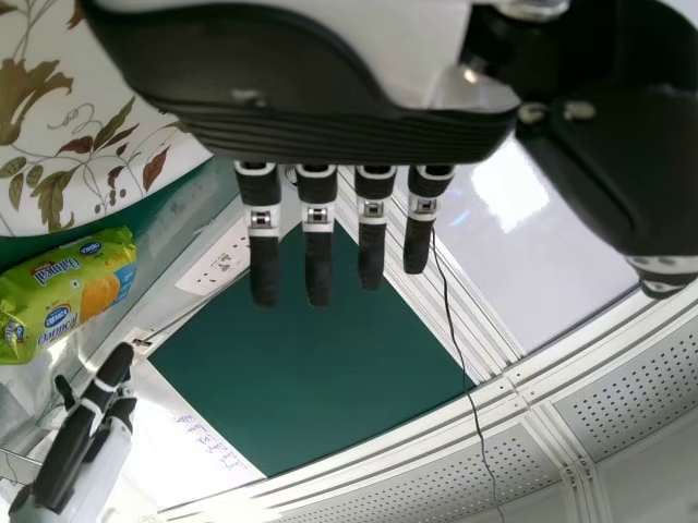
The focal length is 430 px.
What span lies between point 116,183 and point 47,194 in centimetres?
5.5

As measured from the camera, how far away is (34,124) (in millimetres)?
120

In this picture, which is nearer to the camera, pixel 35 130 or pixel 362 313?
pixel 35 130

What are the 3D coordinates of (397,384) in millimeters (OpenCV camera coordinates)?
(72, 246, 745)

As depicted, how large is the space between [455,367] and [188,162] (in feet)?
1.955

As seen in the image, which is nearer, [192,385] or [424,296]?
[424,296]

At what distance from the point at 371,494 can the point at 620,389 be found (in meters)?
0.577

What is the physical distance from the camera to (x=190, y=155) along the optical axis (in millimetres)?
266

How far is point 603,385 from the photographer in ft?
2.244

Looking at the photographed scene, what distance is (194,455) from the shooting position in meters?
0.941

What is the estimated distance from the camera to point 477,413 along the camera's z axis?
0.750 metres

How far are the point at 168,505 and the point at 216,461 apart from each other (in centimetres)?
38.4

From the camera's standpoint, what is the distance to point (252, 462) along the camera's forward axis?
89.7 centimetres

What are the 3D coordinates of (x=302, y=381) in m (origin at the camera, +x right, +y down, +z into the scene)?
(-0.104, 0.253, 0.780)

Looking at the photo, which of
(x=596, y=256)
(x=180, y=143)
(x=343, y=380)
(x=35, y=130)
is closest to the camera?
(x=35, y=130)

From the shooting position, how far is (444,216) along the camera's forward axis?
2.135ft

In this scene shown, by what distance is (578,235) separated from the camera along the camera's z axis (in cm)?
62.0

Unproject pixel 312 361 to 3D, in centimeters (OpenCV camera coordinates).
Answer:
(-8.3, 20.6, 76.0)

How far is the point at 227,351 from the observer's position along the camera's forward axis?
792 millimetres

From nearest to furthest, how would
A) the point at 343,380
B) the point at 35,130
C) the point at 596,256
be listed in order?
the point at 35,130 < the point at 596,256 < the point at 343,380

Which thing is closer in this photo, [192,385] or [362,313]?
[362,313]

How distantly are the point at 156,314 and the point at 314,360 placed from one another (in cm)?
30.7

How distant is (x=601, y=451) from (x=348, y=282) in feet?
2.115
